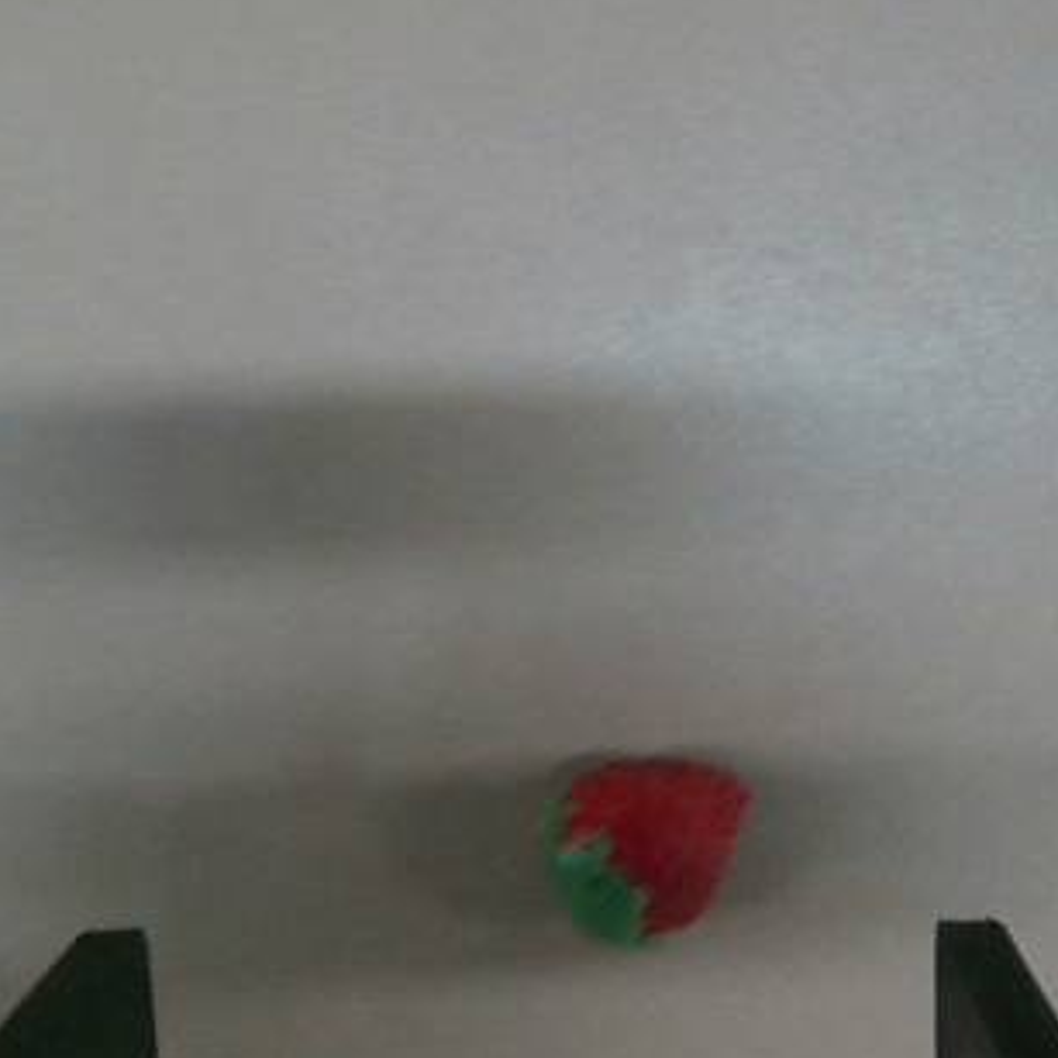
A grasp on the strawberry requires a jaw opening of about 3.0 centimetres.
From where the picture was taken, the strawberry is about 21.8 centimetres away.
